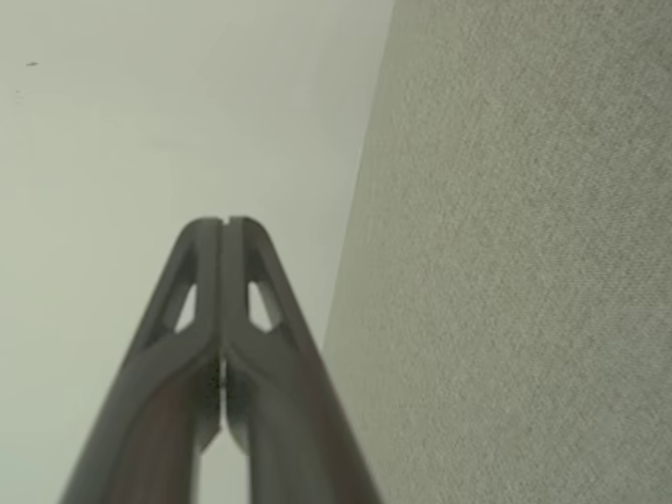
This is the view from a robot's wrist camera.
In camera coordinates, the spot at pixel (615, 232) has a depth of 20cm.
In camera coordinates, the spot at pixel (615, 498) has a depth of 20cm.
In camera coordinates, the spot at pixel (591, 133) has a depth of 20cm.
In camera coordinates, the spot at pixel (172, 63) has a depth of 57cm.
